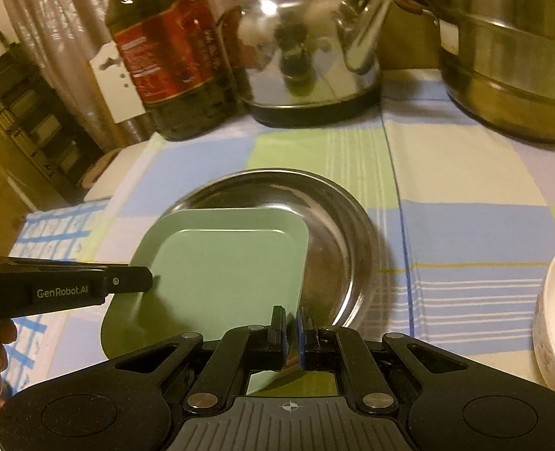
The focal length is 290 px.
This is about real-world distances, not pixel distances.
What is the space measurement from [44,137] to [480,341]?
2318 mm

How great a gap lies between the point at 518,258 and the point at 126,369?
281mm

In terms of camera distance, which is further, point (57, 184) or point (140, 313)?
point (57, 184)

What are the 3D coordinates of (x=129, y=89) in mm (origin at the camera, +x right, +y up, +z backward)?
(-688, 636, -1158)

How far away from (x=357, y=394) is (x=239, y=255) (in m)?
0.153

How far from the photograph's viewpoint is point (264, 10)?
0.312 meters

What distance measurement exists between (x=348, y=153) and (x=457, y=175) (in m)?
0.131

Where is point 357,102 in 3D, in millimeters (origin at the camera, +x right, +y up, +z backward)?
(107, 168, -373)

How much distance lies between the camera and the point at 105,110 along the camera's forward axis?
1621mm

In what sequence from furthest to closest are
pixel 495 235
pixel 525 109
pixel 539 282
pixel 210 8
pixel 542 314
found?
pixel 210 8 > pixel 525 109 > pixel 495 235 > pixel 539 282 > pixel 542 314

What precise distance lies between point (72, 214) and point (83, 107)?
3.636 feet

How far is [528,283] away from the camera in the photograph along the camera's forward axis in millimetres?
179

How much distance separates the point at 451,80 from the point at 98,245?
526mm

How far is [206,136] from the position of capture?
17.69 inches

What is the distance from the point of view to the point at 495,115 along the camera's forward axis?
28.5 centimetres

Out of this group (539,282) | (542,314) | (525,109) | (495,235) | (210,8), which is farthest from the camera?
(210,8)

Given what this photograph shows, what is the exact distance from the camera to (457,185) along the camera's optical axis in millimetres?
266

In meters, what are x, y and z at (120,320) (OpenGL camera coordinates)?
(-0.107, -0.062, -0.175)

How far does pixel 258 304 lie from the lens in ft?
0.566

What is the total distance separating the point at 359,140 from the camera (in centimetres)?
35.5

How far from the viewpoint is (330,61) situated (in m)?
0.332

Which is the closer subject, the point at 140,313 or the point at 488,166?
the point at 140,313

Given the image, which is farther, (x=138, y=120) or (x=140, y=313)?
(x=138, y=120)
